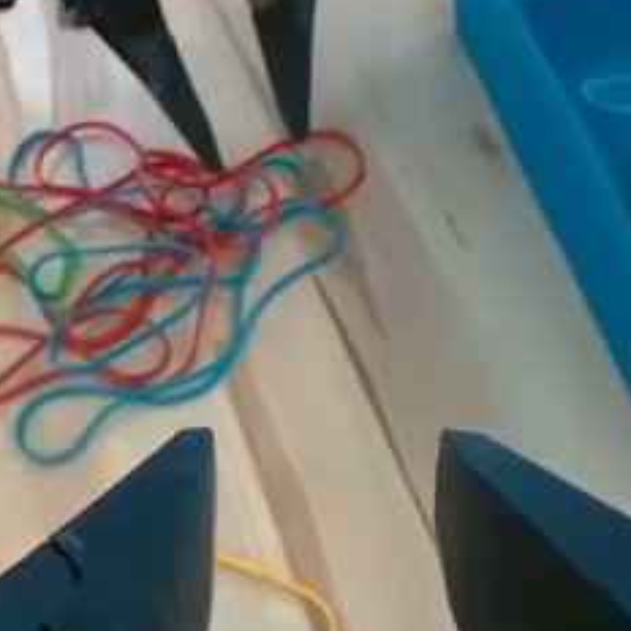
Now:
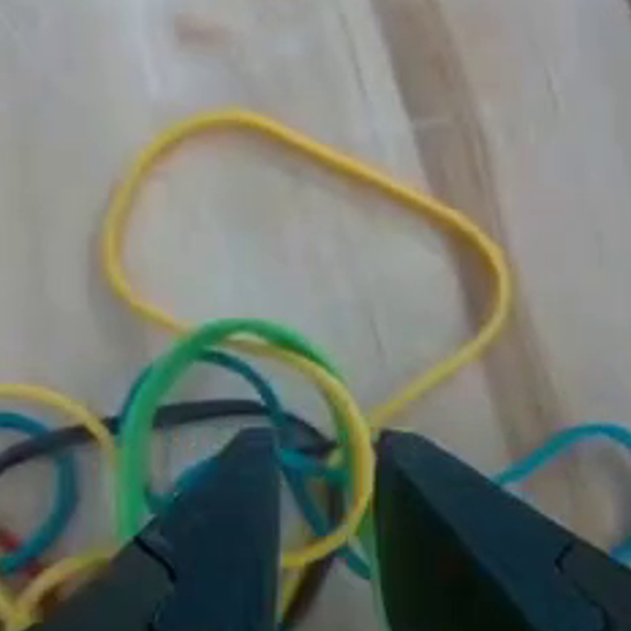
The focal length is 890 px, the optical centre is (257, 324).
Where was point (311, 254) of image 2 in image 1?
[229, 618]
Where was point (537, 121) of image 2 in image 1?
[347, 527]
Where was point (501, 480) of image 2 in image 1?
out of view
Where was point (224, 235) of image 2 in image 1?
hidden
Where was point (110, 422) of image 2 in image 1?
out of view
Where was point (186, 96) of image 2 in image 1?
hidden
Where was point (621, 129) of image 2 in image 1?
[393, 526]
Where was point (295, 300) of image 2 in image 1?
out of view
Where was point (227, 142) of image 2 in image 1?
hidden
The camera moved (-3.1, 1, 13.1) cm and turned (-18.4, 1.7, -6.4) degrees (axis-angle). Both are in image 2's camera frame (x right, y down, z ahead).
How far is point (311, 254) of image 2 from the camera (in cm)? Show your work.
Match in image 1: (229, 618)
Lens distortion: small
With the camera's turn undone = (229, 618) rotated by (18.4, -1.7, 6.4) degrees = (189, 317)
Disparity in x = 189 - 311 = -122 px
Pixels from centre = 189 - 257 = -68 px
Depth = (focal length * move right - pixels from centre * move ahead) / disparity = (890 * (-3.1) - (-68) * 13.1) / (-122) = (-2759 - (-890.8)) / (-122) = -1868.2 / (-122) = 15.3 cm
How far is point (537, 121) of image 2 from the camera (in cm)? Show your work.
Match in image 1: (347, 527)
Lens distortion: small
With the camera's turn undone = (347, 527) rotated by (18.4, -1.7, 6.4) degrees = (312, 245)
Disparity in x = 312 - 537 = -225 px
Pixels from centre = 312 - 257 = 55 px
Depth = (focal length * move right - pixels from centre * move ahead) / disparity = (890 * (-3.1) - 55 * 13.1) / (-225) = (-2759 - 720.5) / (-225) = -3479.5 / (-225) = 15.5 cm
